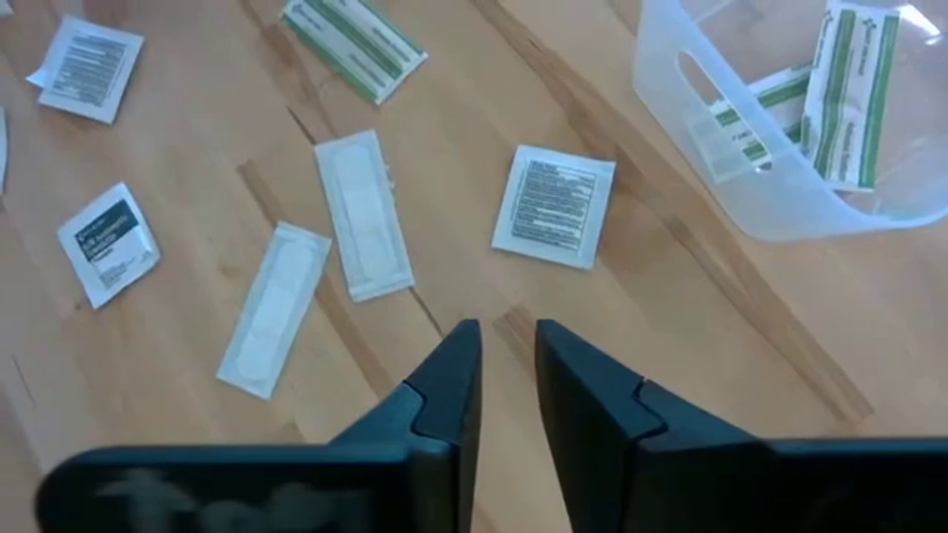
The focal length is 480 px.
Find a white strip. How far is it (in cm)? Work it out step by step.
Location: (298, 250)
Edge pixels: (241, 387), (308, 231)
Size in the image = √((308 − 241)² + (387 − 231)²) = 170 px
Actual size ≈ 9.0 cm
Depth = focal length × actual size ÷ size in the image = 480 × 9.0 ÷ 170 = 25.4 cm
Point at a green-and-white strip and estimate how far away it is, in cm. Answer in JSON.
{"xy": [845, 113], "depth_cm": 22.3}
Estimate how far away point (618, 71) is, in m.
0.25
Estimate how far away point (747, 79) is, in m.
0.24
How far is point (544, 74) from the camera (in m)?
0.26
